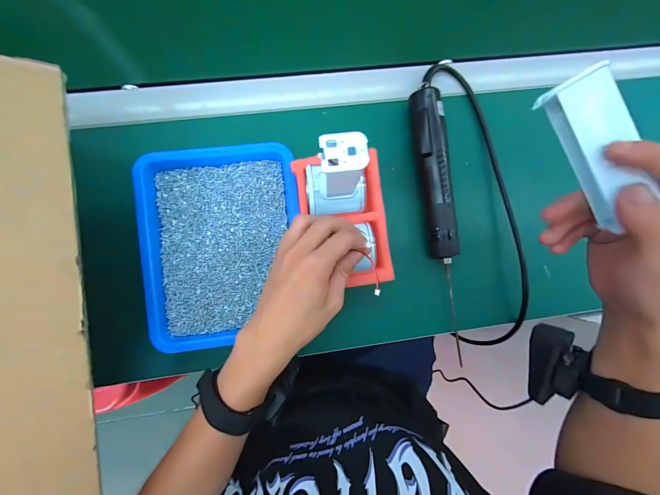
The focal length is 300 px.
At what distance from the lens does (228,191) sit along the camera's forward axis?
356 mm

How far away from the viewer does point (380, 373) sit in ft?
1.507

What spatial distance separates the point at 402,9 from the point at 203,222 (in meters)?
0.857

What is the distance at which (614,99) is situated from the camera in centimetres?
17.8

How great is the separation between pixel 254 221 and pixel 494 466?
619 mm

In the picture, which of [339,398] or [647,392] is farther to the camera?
[339,398]

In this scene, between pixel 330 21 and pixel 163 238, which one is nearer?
pixel 163 238

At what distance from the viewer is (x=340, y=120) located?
1.245 feet

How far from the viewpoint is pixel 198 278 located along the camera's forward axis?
0.343 metres

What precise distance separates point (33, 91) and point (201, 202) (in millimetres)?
158

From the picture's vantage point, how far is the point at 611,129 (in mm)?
182

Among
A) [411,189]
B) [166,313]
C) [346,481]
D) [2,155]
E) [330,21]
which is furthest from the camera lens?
[330,21]

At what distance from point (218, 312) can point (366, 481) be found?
22.1 cm

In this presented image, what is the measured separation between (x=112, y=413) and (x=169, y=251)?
879 millimetres

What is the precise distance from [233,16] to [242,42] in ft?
0.195

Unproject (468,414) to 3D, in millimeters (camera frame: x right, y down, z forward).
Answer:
(278, 336, 610)

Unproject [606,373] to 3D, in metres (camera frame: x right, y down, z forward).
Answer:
(0.221, 0.100, 0.242)

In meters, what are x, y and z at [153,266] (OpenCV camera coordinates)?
(-0.193, 0.021, 0.331)

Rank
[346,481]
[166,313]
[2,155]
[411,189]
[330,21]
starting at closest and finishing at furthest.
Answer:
1. [2,155]
2. [346,481]
3. [166,313]
4. [411,189]
5. [330,21]

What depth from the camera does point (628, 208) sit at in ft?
0.597

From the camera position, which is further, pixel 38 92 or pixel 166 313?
pixel 166 313

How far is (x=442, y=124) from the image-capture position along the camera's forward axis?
0.350 meters

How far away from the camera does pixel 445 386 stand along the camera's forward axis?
0.651 meters
